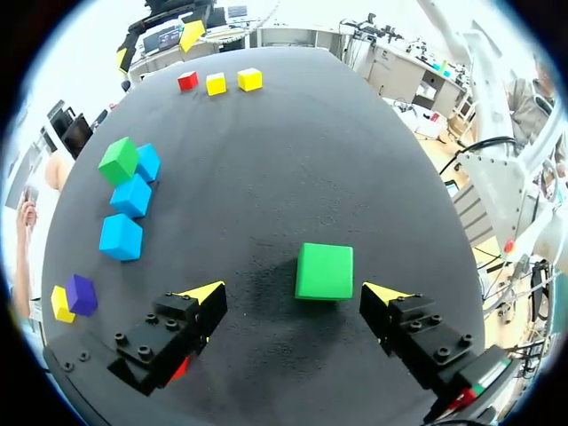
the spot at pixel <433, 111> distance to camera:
1.467 m
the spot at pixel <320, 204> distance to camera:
0.152 m
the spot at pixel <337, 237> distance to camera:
0.140 m
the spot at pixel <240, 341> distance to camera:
0.101 m
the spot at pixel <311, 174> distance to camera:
0.167 m
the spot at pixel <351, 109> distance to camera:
0.233 m
